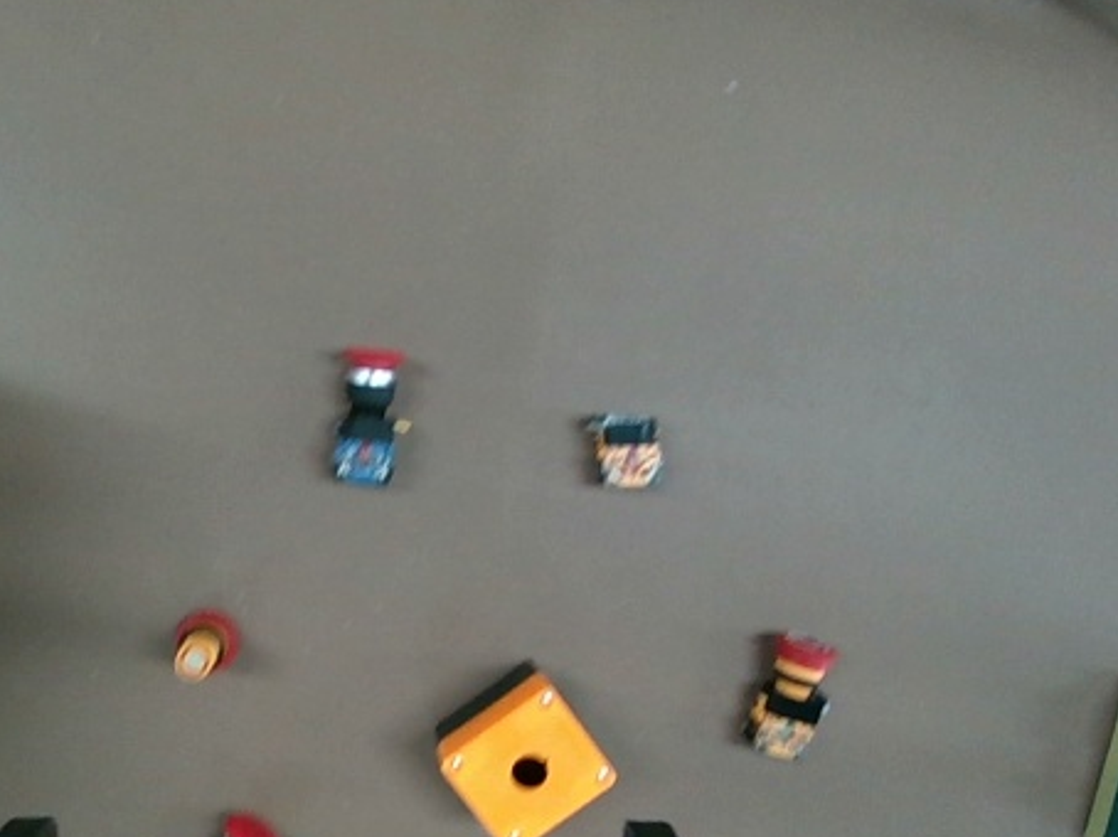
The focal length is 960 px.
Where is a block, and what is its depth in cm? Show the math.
Position in the image: (520, 761)
Edges: (463, 800), (575, 719)
Apparent span = √((575 − 463)² + (800 − 719)²) = 138 px
Actual span ≈ 8.0 cm
Distance = focal length × actual span ÷ apparent span = 960 × 8.0 ÷ 138 = 55.7 cm
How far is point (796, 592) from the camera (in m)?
0.613
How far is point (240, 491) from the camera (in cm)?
58.4
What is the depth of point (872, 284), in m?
0.590
